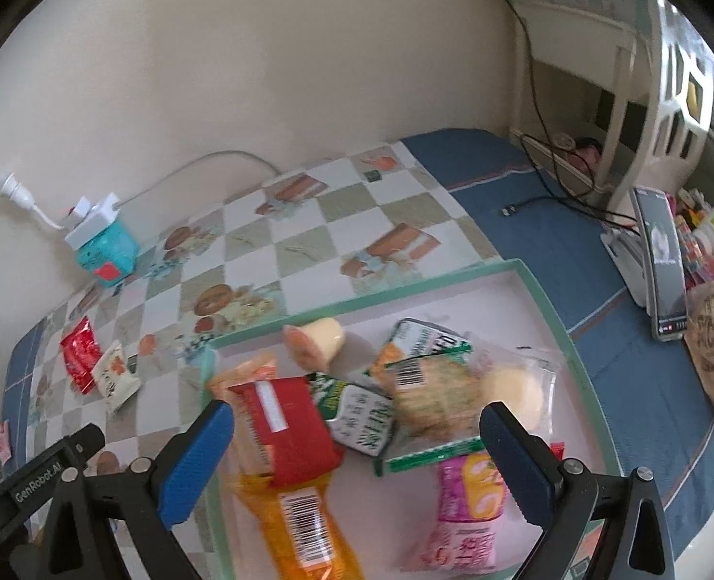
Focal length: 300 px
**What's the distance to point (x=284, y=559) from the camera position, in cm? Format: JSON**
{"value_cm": 11.7}

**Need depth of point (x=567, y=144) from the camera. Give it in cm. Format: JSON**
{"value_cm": 43.0}

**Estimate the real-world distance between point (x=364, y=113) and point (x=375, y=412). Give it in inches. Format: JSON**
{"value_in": 16.7}

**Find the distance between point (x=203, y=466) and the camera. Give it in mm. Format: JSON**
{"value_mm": 72}

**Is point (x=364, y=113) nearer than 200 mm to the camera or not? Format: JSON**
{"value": false}

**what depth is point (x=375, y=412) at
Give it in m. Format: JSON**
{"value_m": 0.185}

